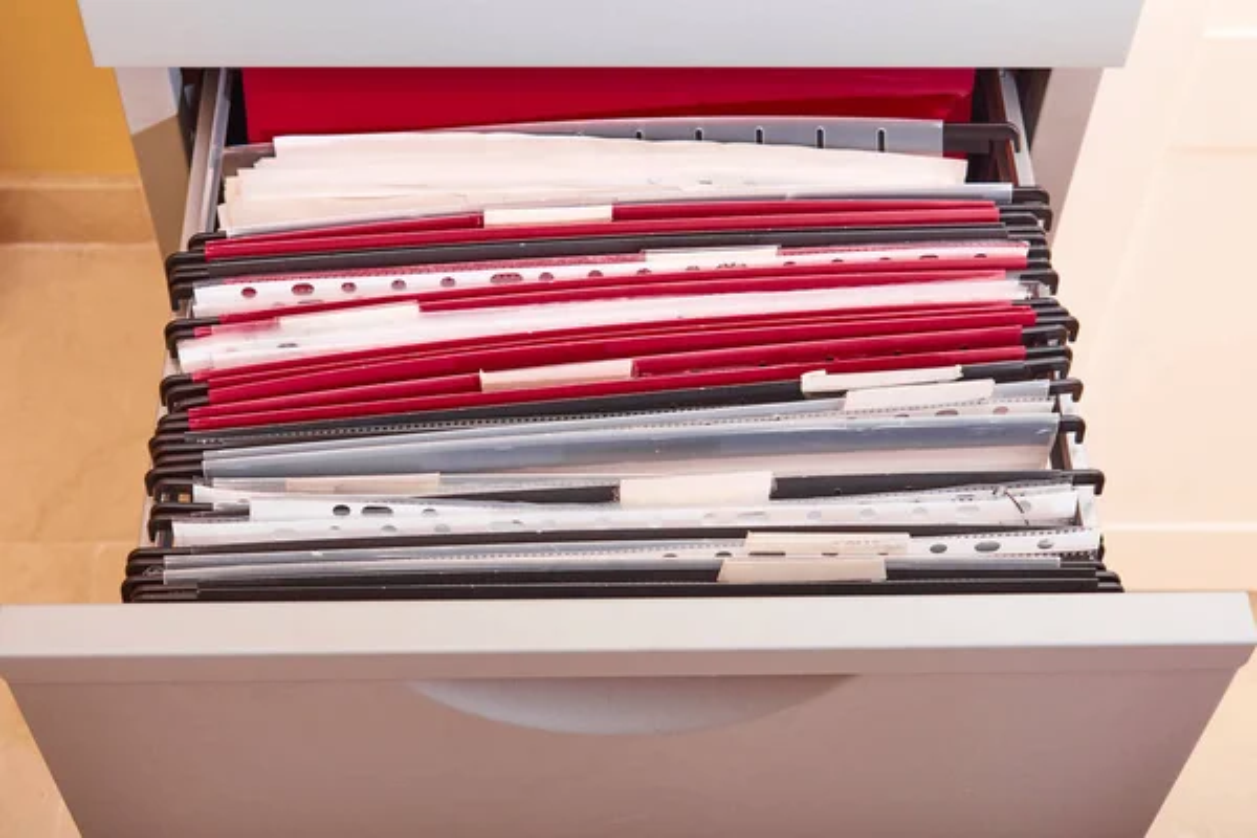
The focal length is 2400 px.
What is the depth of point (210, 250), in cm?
89.5
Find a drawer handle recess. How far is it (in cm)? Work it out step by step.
Location: (629, 700)
Edges: (411, 688), (851, 675)
Apparent size = √((851 − 411)² + (688 − 675)²) = 440 px
Real size ≈ 15.2 cm
Depth = focal length × real size / apparent size = 2400 × 15.2 / 440 = 82.9 cm
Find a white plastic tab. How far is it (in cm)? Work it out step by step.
Location: (874, 380)
Edges: (803, 384), (962, 373)
Apparent size = √((962 − 803)² + (384 − 373)²) = 159 px
Real size ≈ 5.8 cm
Depth = focal length × real size / apparent size = 2400 × 5.8 / 159 = 87.5 cm
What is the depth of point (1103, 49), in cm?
89.0
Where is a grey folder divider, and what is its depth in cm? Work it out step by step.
Location: (677, 447)
Edges: (206, 466), (1054, 434)
Apparent size = √((1054 − 206)² + (466 − 434)²) = 849 px
Real size ≈ 30.6 cm
Depth = focal length × real size / apparent size = 2400 × 30.6 / 849 = 86.5 cm
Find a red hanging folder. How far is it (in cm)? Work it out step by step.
Location: (598, 388)
Edges: (189, 420), (1025, 350)
Apparent size = √((1025 − 189)² + (420 − 350)²) = 839 px
Real size ≈ 30.5 cm
Depth = focal length × real size / apparent size = 2400 × 30.5 / 839 = 87.2 cm
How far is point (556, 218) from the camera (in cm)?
90.8
